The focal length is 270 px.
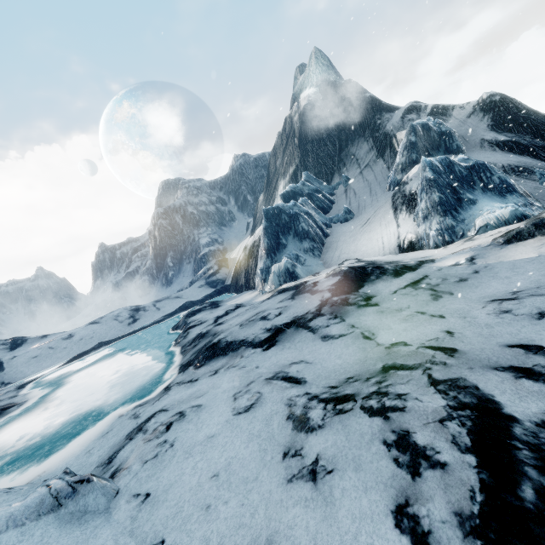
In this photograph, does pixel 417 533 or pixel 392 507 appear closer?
pixel 417 533

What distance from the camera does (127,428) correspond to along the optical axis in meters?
8.23

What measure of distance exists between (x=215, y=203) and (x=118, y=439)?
6997 cm

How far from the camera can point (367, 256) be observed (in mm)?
20734

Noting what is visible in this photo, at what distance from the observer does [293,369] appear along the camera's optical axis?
7.71 meters

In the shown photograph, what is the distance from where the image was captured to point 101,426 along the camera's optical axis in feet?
31.7

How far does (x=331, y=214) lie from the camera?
31.7 m

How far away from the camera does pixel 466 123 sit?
92.9ft

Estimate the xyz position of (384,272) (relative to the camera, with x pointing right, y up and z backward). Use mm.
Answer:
(5297, -20, -12891)

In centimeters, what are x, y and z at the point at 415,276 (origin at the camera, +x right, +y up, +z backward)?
(613, -16, -1172)

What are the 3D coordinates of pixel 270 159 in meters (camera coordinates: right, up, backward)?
(-0.38, 20.17, -48.72)

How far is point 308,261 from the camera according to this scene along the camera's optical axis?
23.4 m

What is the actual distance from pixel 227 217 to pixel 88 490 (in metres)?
67.7

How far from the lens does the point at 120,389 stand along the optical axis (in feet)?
45.1

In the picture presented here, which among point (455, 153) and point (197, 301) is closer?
point (455, 153)

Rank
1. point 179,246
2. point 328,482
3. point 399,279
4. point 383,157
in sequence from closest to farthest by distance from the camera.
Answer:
point 328,482
point 399,279
point 383,157
point 179,246

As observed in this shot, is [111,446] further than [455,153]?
No

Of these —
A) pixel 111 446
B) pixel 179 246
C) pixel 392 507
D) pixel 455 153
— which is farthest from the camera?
pixel 179 246

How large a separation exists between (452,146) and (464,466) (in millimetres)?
29749

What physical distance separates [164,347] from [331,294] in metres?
13.1

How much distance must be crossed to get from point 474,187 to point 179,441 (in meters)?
22.1

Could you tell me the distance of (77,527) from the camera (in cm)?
447

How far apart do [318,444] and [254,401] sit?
2.53m
